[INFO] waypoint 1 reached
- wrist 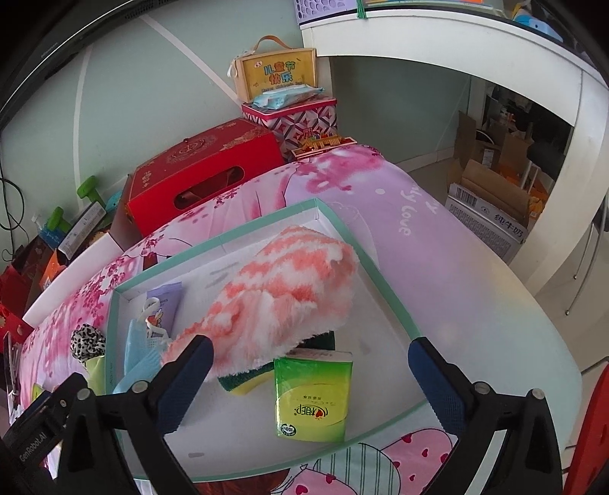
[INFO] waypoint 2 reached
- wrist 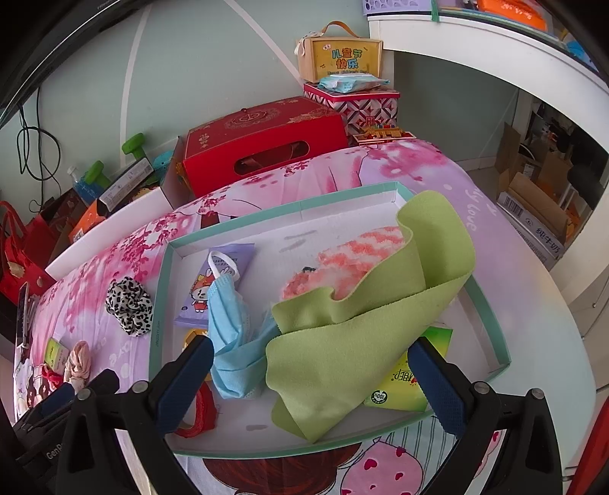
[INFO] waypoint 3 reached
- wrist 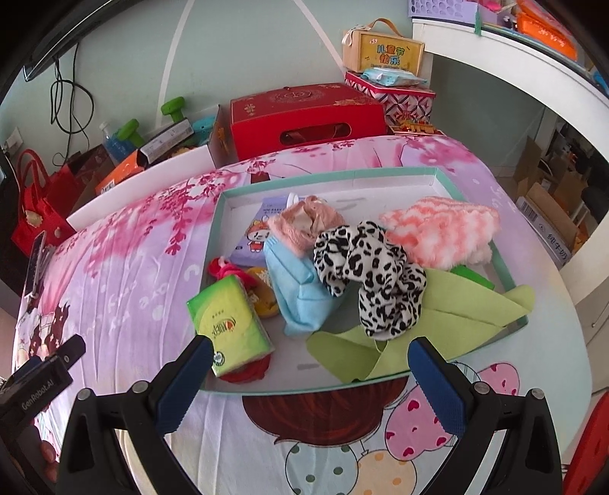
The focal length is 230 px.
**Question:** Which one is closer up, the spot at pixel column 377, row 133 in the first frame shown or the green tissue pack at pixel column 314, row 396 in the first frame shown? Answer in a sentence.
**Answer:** Of the spot at pixel column 377, row 133 in the first frame shown and the green tissue pack at pixel column 314, row 396 in the first frame shown, the one in front from the camera's view is the green tissue pack at pixel column 314, row 396 in the first frame shown.

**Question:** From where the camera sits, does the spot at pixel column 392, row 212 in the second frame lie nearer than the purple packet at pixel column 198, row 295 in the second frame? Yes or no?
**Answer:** No

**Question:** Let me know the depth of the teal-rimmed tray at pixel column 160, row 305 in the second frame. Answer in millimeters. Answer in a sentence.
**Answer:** The z-distance from the camera to the teal-rimmed tray at pixel column 160, row 305 in the second frame is 209 millimeters.

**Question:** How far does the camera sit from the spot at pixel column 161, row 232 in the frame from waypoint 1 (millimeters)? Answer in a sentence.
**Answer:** The spot at pixel column 161, row 232 in the frame from waypoint 1 has a depth from the camera of 322 millimeters.

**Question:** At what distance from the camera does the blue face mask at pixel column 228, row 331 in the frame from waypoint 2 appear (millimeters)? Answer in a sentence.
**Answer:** The distance between the lens and the blue face mask at pixel column 228, row 331 in the frame from waypoint 2 is 153 millimeters.

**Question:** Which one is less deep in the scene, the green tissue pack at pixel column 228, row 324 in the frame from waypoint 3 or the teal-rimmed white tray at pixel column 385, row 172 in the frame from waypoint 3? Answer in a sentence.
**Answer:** Out of the green tissue pack at pixel column 228, row 324 in the frame from waypoint 3 and the teal-rimmed white tray at pixel column 385, row 172 in the frame from waypoint 3, closest to the camera is the green tissue pack.

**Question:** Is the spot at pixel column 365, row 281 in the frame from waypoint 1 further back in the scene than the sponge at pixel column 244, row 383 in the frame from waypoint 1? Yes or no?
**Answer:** Yes

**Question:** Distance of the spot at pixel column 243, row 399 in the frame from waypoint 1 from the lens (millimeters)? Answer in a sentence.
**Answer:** In camera coordinates, the spot at pixel column 243, row 399 in the frame from waypoint 1 has a depth of 167 millimeters.

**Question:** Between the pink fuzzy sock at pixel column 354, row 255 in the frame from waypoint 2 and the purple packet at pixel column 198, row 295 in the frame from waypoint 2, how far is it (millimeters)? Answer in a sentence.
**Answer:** From the purple packet at pixel column 198, row 295 in the frame from waypoint 2 to the pink fuzzy sock at pixel column 354, row 255 in the frame from waypoint 2 it is 153 millimeters.

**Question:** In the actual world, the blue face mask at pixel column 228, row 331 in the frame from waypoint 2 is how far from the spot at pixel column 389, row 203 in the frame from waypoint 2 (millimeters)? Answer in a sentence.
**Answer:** A string stretched from the blue face mask at pixel column 228, row 331 in the frame from waypoint 2 to the spot at pixel column 389, row 203 in the frame from waypoint 2 would measure 231 millimeters.

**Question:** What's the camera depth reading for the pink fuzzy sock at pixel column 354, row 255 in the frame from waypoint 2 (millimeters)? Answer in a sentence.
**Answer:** From where the picture was taken, the pink fuzzy sock at pixel column 354, row 255 in the frame from waypoint 2 is about 159 millimeters away.

